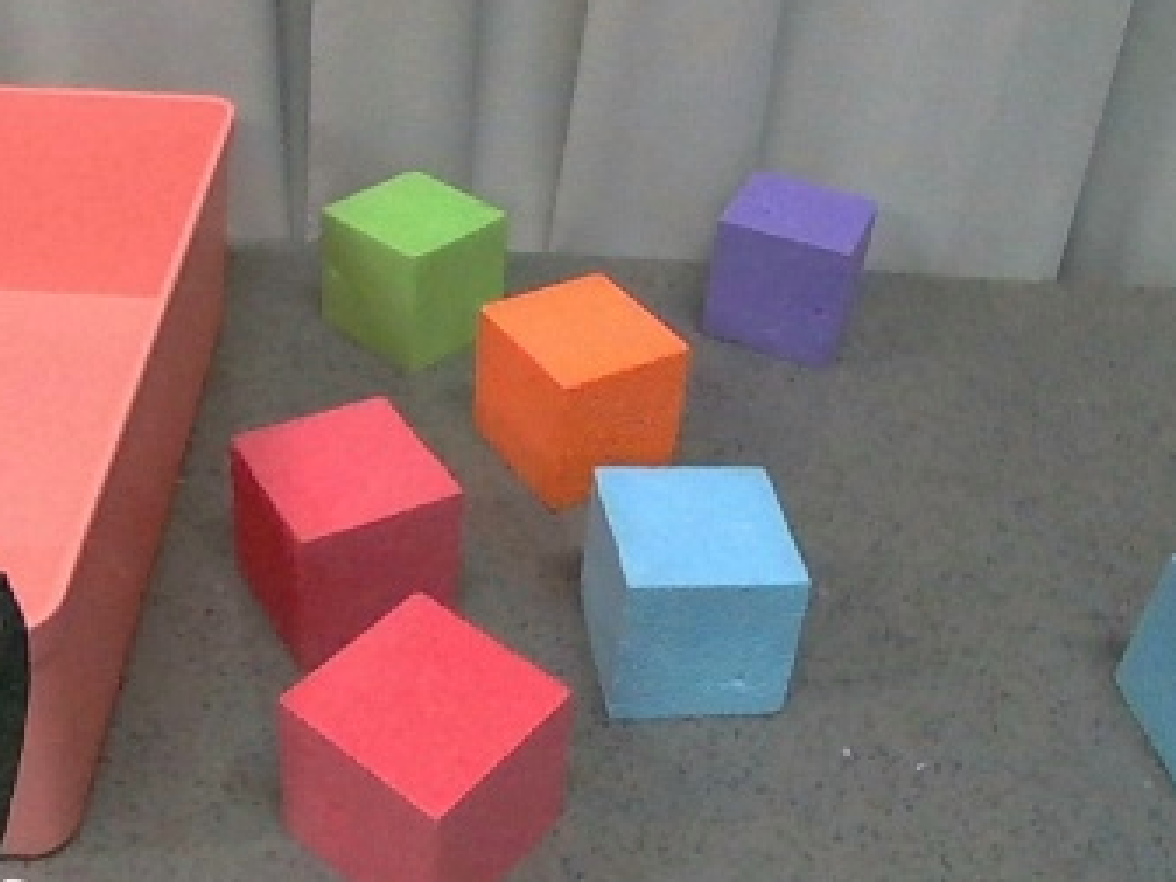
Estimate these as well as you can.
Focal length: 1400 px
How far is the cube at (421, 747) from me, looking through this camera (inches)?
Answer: About 14.8in.
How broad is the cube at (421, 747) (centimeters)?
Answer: Best guess: 8.2cm.
